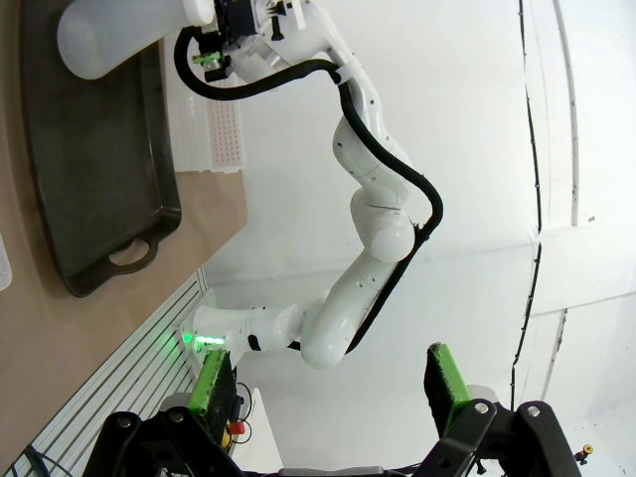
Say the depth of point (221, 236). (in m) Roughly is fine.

roughly 0.8 meters

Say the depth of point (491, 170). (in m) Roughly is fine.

roughly 1.6 meters

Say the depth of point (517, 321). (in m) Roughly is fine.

roughly 1.8 meters

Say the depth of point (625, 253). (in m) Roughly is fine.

roughly 1.7 meters

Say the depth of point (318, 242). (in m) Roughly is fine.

roughly 1.8 meters

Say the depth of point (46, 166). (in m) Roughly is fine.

roughly 0.3 meters

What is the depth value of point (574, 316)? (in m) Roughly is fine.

roughly 1.9 meters

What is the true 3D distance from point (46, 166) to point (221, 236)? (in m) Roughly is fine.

roughly 0.5 meters

